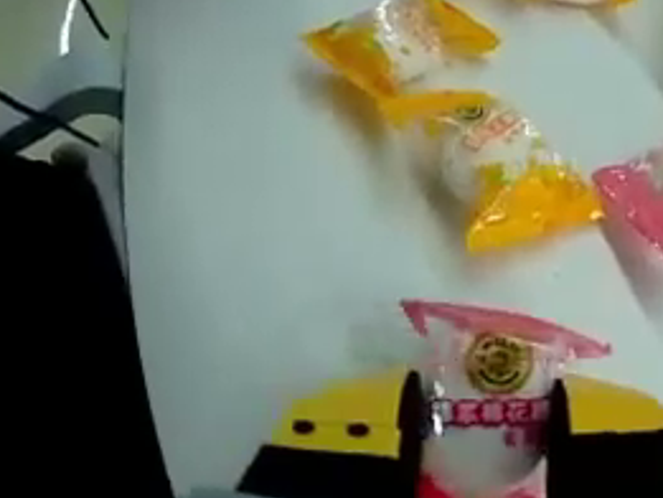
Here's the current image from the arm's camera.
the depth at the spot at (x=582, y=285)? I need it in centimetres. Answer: The camera is 16 cm from the spot at (x=582, y=285).
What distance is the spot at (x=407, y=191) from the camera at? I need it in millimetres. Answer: It's roughly 183 mm from the lens.
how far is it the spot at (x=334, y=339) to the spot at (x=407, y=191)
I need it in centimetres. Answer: They're about 6 cm apart.
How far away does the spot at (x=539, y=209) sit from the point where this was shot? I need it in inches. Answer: Looks like 6 in.
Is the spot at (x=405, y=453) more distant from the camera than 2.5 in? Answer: Yes
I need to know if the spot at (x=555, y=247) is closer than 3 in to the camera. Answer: No
